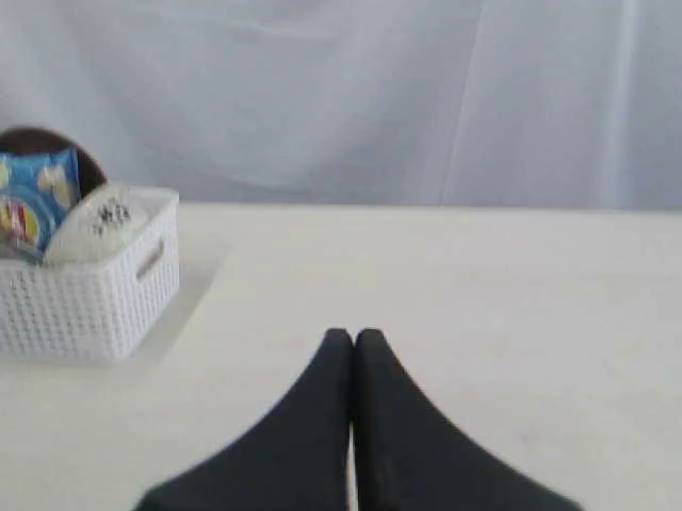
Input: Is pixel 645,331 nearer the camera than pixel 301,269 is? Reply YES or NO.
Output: YES
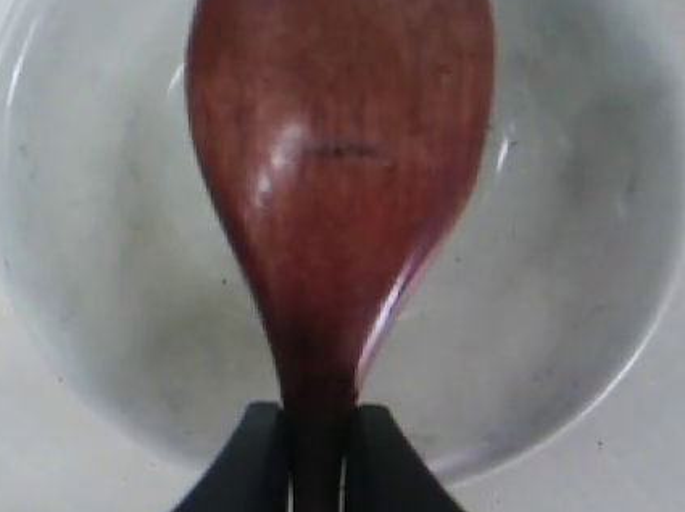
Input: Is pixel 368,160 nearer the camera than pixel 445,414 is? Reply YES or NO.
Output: YES
